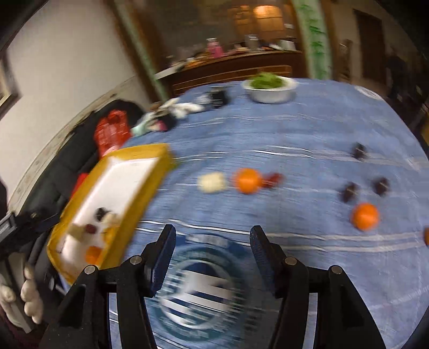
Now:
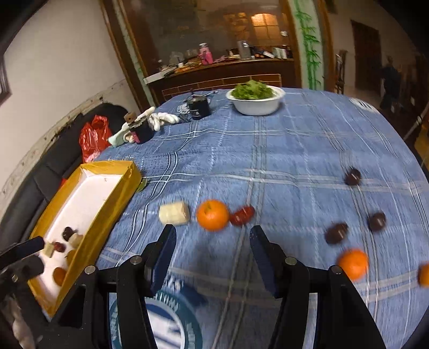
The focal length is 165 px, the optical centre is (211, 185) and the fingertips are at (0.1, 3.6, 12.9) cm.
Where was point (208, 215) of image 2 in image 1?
[243, 182]
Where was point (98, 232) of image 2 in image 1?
[135, 209]
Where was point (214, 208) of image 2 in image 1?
[247, 177]
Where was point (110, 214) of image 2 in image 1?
[145, 192]
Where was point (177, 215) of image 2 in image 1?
[214, 184]
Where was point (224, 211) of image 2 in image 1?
[257, 178]
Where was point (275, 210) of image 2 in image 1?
[298, 176]
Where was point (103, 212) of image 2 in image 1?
[138, 191]
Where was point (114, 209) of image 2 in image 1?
[150, 188]
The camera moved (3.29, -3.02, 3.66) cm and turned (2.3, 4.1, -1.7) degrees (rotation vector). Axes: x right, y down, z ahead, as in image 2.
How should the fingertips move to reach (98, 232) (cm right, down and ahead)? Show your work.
In image 1: (135, 209)
Lens distortion: too large to triangulate
Estimated depth ≈ 19.5 cm
Right of the camera ≈ -16.8 cm
Down from the camera ≈ 7.0 cm
Offset = (right, down, depth) - fingertips = (-16.8, 7.0, 19.5) - (0.1, 3.6, 12.9) = (-16.9, 3.4, 6.6) cm
Is that point where the fingertips would close? no
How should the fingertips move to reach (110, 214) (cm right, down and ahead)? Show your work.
In image 1: (145, 192)
Lens distortion: too large to triangulate
Estimated depth ≈ 21.8 cm
Right of the camera ≈ -15.7 cm
Down from the camera ≈ 4.5 cm
Offset = (right, down, depth) - fingertips = (-15.7, 4.5, 21.8) - (0.1, 3.6, 12.9) = (-15.8, 0.9, 8.9) cm
Is that point where the fingertips would close? no
